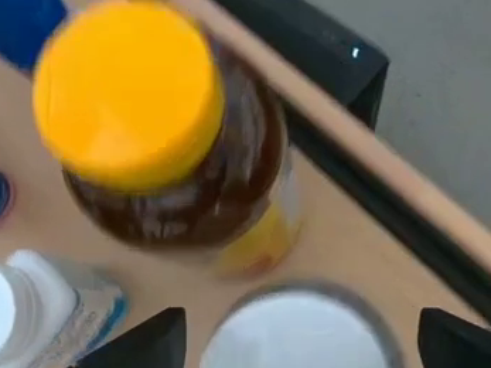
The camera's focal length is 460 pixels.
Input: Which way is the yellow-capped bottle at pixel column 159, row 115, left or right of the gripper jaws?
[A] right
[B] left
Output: B
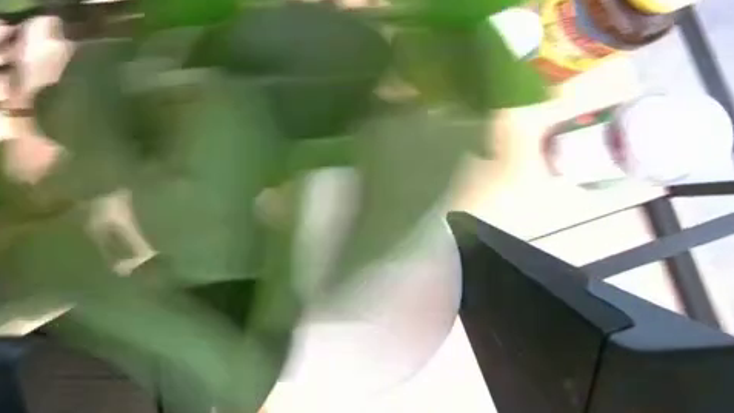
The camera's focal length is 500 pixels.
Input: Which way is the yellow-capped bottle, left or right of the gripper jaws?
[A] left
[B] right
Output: B
